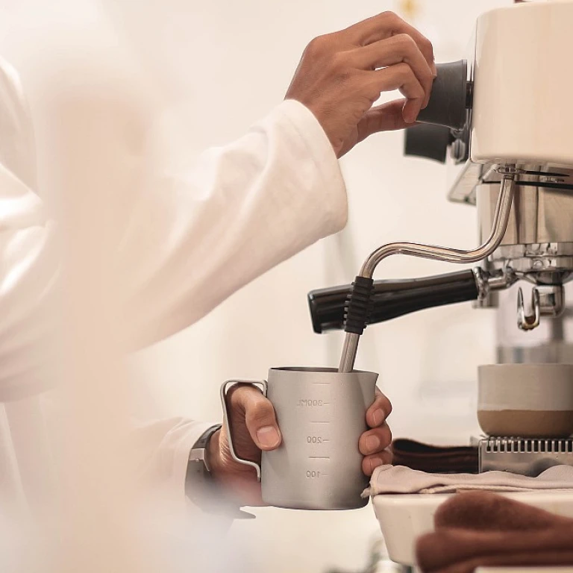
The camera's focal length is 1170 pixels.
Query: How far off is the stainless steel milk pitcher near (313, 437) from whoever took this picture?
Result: 75.1 centimeters
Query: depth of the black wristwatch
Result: 93.0 centimeters
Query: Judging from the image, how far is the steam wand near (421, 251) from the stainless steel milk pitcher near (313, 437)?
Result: 14.1 centimeters
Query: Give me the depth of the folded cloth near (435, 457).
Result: 89.7 centimeters
